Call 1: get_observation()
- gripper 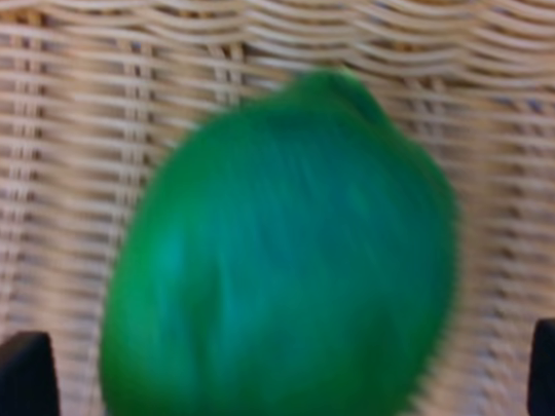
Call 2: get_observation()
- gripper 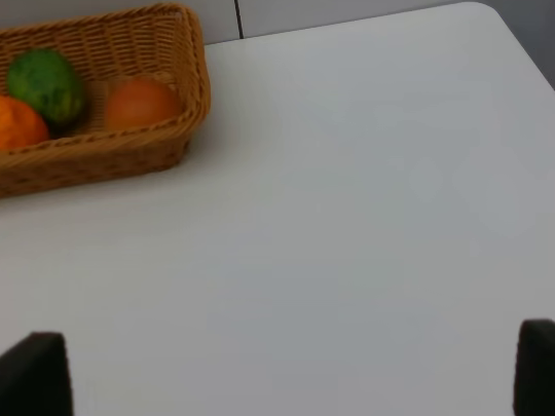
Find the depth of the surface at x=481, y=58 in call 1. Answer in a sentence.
The range from the camera to the surface at x=481, y=58 in call 1 is 15.7 cm.
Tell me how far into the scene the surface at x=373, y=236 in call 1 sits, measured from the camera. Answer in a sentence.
In camera coordinates, the surface at x=373, y=236 in call 1 has a depth of 10.9 cm.
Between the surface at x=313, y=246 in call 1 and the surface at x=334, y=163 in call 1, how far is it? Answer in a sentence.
The estimated distance from the surface at x=313, y=246 in call 1 to the surface at x=334, y=163 in call 1 is 1.5 cm.
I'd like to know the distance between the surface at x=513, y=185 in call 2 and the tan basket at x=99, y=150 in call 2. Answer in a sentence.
The vector from the surface at x=513, y=185 in call 2 to the tan basket at x=99, y=150 in call 2 has a length of 32.6 cm.
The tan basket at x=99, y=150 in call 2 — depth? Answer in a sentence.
The distance between the lens and the tan basket at x=99, y=150 in call 2 is 47.8 cm.
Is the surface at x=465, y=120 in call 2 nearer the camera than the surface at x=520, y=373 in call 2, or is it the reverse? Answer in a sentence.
Measured from the camera, the closer of the surface at x=465, y=120 in call 2 and the surface at x=520, y=373 in call 2 is the surface at x=520, y=373 in call 2.
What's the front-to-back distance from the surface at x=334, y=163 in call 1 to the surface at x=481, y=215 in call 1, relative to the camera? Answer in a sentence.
How much farther the surface at x=481, y=215 in call 1 is than the surface at x=334, y=163 in call 1 from the camera: 5.6 cm.
